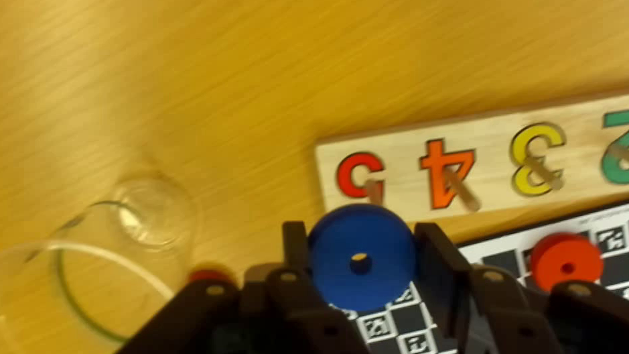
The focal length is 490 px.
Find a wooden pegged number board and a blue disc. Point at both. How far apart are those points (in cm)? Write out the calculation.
Wooden pegged number board: pixel (602, 145), depth ≈ 25.2 cm
Blue disc: pixel (361, 238), depth ≈ 16.4 cm
Gap across the image ≈ 14.5 cm
Depth gap = 25.2 - 16.4 = 8.8 cm
Total distance = √(gap across the image² + depth gap²) = √(14.5² + 8.8²) = 17.0 cm
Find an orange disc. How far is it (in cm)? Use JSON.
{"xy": [567, 256], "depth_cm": 27.2}
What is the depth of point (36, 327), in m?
0.34
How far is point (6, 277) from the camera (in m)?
0.32
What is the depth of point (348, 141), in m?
0.26
